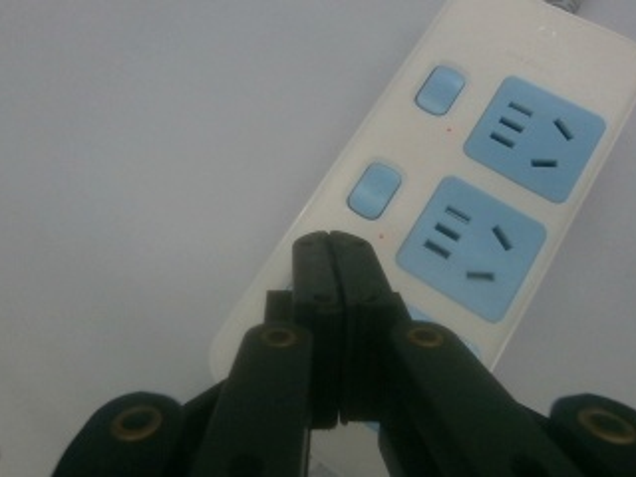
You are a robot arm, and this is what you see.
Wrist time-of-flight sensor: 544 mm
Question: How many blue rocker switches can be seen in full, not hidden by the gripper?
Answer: Two

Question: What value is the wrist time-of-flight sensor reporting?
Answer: The wrist time-of-flight sensor reports 544 mm.

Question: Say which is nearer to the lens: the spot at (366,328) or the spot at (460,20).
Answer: The spot at (366,328).

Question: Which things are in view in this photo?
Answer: A power strip and a black gripper

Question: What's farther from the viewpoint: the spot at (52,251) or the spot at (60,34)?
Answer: The spot at (60,34).

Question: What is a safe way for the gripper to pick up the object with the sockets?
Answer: Grip it by the outer sides of its casing and keep the fingertips out of the socket slots.

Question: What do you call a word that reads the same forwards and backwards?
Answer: A palindrome

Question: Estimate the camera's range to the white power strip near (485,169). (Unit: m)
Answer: Approx. 0.140 m.

